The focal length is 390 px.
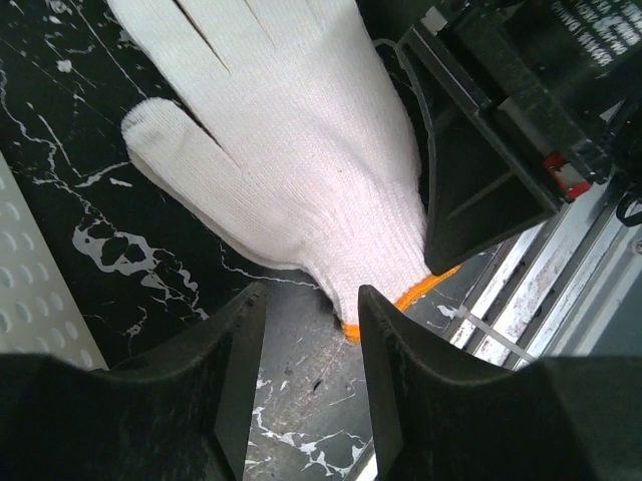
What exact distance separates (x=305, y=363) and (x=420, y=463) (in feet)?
0.529

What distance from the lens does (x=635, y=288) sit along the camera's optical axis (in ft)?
0.875

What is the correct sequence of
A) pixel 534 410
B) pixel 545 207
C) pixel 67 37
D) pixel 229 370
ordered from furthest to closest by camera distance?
pixel 67 37 → pixel 545 207 → pixel 229 370 → pixel 534 410

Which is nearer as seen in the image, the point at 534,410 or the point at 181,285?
the point at 534,410

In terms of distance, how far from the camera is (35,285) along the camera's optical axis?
0.166m

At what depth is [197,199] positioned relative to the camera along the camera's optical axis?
0.198m

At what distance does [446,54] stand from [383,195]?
0.252 ft

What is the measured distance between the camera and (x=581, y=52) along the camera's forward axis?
0.140 meters

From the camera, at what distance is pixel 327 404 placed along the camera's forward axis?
228mm

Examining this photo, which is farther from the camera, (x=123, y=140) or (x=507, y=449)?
(x=123, y=140)

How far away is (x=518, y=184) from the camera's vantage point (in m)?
0.170

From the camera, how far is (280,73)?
0.207 metres

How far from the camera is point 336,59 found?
21.3 centimetres

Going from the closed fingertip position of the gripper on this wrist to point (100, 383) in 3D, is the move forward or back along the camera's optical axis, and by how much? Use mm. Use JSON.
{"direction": "back", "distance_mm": 108}

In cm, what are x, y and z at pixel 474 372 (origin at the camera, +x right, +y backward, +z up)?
(2.9, -6.9, -2.3)

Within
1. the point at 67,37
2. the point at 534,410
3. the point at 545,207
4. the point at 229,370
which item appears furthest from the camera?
the point at 67,37

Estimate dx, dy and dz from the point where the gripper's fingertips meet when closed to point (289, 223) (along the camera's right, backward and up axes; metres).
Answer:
(-0.012, -0.057, 0.029)

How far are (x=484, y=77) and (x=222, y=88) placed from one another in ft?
0.407

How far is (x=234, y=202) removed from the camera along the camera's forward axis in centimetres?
20.1

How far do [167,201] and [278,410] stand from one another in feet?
0.431

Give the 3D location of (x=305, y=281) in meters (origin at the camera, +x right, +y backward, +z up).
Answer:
(-0.004, -0.224, -0.021)

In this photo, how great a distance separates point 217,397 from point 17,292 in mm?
120

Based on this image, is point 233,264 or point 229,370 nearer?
point 229,370

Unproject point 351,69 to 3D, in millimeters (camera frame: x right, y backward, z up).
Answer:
(21, -215, 96)

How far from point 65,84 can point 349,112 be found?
0.486ft

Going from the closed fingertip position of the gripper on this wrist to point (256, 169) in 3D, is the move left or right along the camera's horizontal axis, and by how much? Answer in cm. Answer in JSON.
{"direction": "left", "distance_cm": 2.9}

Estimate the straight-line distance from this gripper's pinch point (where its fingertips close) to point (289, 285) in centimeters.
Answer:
7.5
